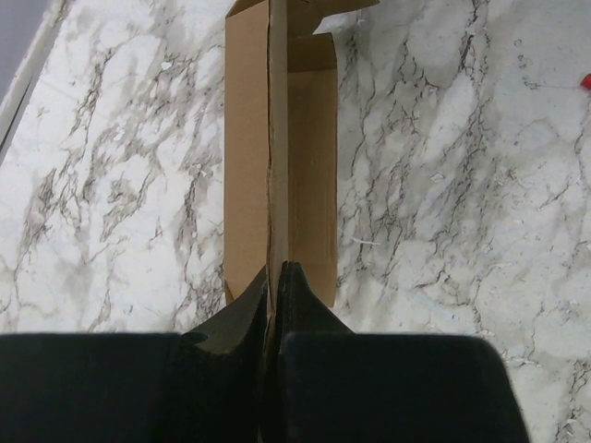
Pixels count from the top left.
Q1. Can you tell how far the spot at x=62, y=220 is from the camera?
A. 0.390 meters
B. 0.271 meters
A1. A

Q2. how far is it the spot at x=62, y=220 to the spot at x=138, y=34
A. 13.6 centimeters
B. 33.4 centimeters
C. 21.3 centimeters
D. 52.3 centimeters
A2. C

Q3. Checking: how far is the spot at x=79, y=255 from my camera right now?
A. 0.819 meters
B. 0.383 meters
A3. B

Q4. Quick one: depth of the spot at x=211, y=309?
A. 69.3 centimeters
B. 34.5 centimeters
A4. B

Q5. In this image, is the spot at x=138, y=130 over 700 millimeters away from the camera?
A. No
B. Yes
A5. A

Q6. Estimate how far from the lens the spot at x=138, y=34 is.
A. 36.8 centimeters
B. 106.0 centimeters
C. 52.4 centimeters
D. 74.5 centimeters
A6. A

